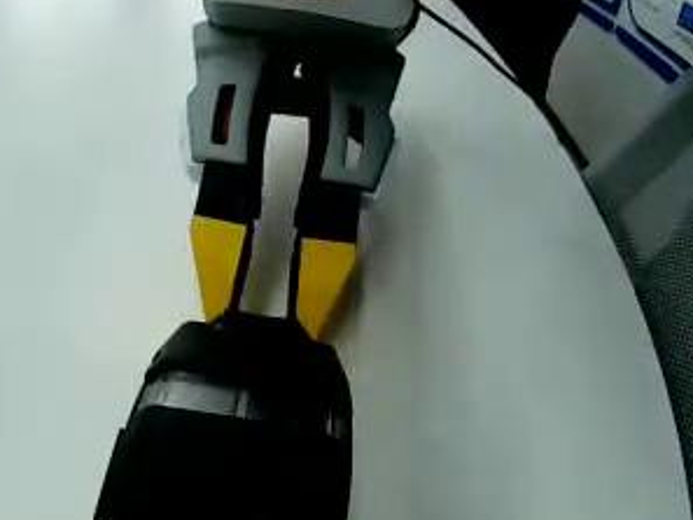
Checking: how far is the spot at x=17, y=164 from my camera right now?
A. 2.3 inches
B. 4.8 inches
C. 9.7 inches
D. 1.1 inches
C
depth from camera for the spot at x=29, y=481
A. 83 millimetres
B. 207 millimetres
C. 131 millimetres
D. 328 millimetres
C
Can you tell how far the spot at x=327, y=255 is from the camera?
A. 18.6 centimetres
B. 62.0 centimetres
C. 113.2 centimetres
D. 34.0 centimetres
A
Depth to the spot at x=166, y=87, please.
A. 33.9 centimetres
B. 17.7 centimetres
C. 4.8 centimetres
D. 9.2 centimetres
A
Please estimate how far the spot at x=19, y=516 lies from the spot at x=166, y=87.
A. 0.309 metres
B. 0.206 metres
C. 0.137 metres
A
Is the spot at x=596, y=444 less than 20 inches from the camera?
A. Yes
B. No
A
